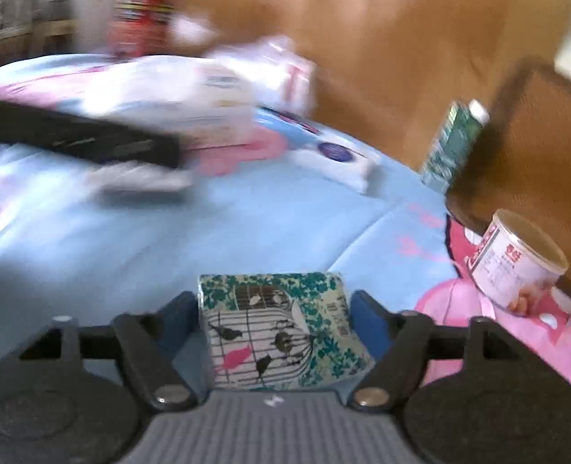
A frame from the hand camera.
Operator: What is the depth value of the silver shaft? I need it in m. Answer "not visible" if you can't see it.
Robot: not visible
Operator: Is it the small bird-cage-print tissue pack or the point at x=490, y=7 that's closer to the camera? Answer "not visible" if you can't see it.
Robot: The small bird-cage-print tissue pack
